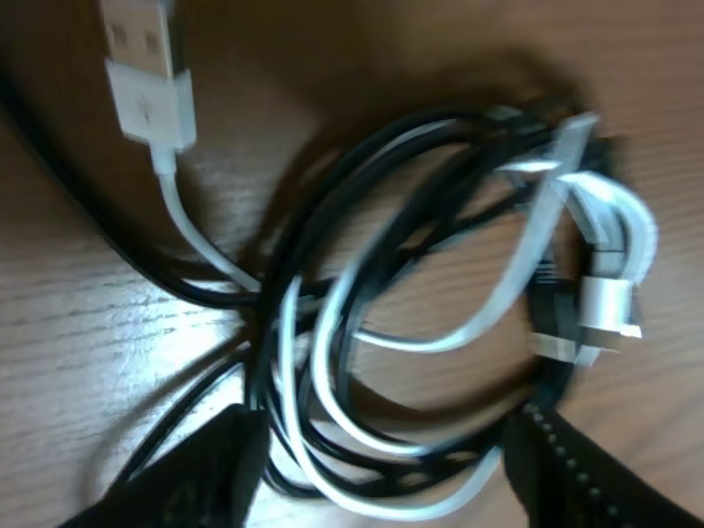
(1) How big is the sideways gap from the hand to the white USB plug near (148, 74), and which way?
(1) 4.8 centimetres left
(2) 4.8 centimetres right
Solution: (1) 4.8 centimetres left
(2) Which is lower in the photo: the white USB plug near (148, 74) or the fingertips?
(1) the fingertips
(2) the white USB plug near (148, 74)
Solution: (1) the fingertips
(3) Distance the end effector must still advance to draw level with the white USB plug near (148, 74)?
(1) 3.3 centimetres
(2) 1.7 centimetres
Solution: (1) 3.3 centimetres
